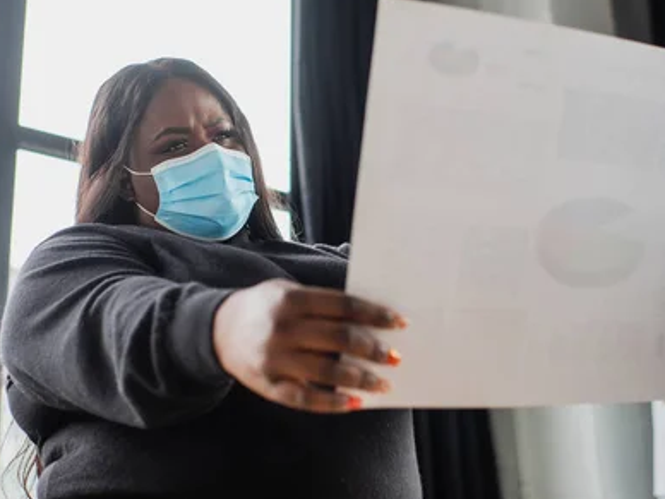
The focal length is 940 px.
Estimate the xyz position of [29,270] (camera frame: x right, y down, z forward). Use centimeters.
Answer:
(-28, 2, 86)

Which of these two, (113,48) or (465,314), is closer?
(465,314)

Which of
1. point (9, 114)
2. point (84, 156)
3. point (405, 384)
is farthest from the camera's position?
point (9, 114)

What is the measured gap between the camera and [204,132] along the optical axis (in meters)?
1.11

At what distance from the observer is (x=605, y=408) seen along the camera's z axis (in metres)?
2.31

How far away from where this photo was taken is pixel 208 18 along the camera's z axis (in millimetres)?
2389

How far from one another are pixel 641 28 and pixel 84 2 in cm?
161

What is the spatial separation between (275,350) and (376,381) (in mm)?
68

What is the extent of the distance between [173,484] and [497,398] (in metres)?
0.28

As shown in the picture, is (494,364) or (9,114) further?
(9,114)

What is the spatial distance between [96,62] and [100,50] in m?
0.03

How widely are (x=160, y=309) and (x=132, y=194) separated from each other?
51cm

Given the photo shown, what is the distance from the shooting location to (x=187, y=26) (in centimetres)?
234

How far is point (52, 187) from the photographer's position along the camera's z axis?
2025 mm

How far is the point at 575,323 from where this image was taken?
75 cm

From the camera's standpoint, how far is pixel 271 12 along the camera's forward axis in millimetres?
2554

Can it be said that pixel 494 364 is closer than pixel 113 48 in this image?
Yes

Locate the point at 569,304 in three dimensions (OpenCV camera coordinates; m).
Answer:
(0.19, 0.04, 0.75)

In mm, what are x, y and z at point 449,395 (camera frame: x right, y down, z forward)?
(84, 105, 677)

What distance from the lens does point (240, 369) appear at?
1.93ft

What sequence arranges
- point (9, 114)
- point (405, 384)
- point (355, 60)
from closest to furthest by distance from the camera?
point (405, 384) → point (9, 114) → point (355, 60)

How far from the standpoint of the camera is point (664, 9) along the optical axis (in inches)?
103

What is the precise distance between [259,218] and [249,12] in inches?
57.2
